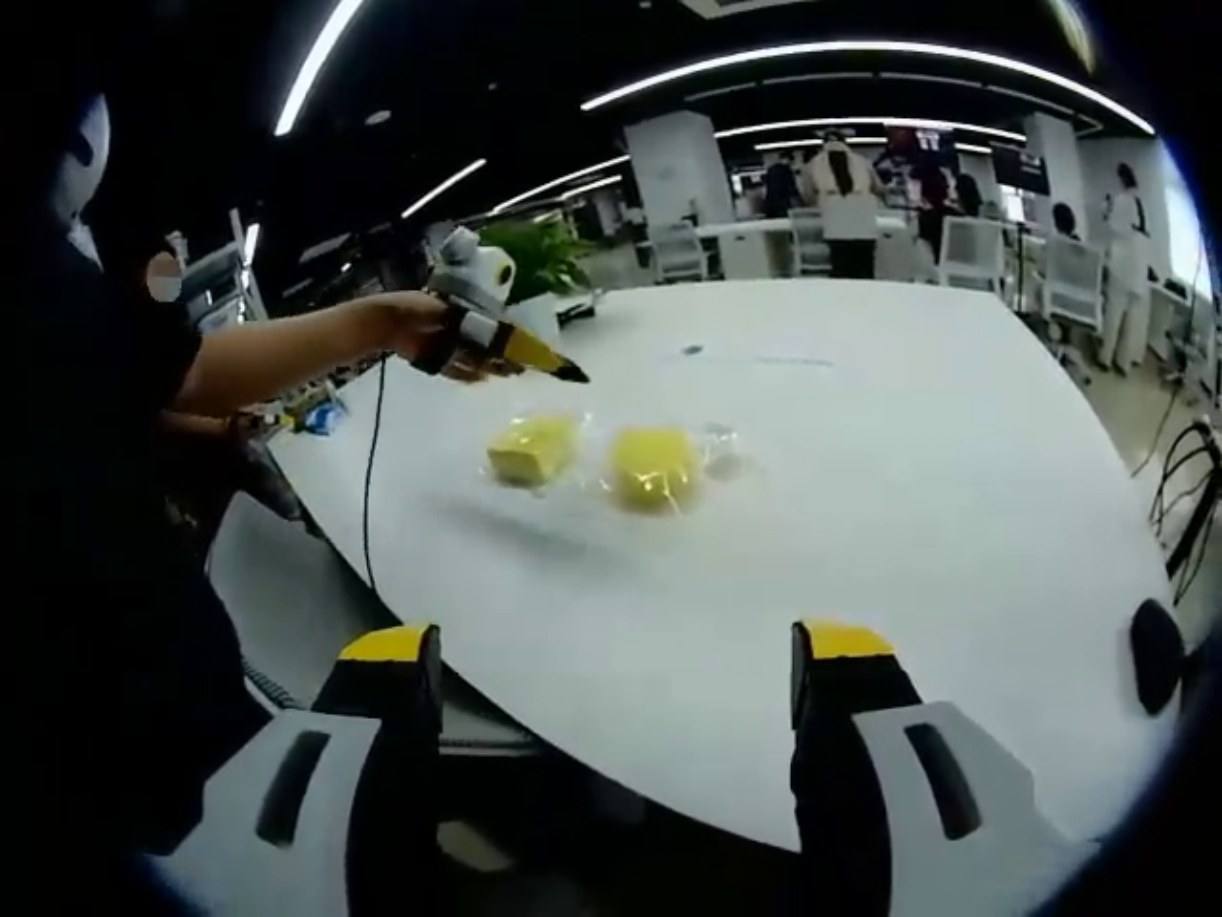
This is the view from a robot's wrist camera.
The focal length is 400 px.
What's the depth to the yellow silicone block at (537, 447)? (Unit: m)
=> 0.45 m
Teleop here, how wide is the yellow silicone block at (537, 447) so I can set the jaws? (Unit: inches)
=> 4 in
